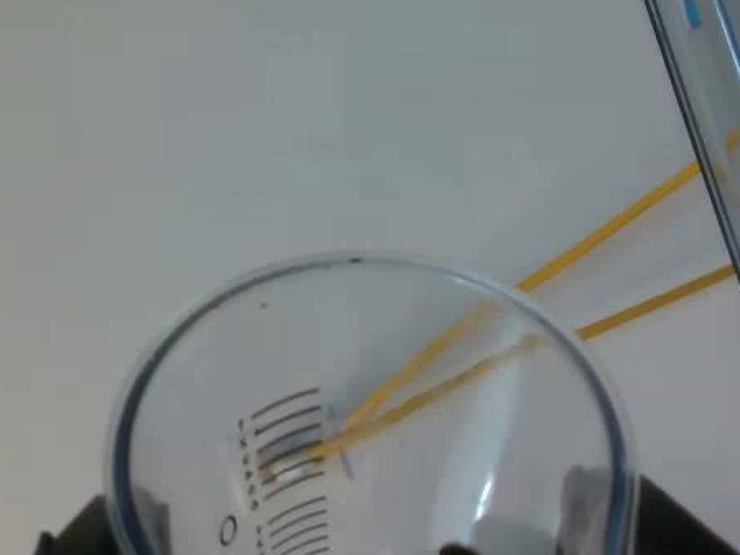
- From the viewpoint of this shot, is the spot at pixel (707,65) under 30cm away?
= yes
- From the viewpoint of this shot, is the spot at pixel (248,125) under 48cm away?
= no
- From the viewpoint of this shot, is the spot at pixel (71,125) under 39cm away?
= no
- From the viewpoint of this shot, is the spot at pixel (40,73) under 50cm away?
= no
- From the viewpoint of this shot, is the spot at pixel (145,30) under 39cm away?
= no
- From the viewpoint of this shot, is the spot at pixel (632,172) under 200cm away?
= yes
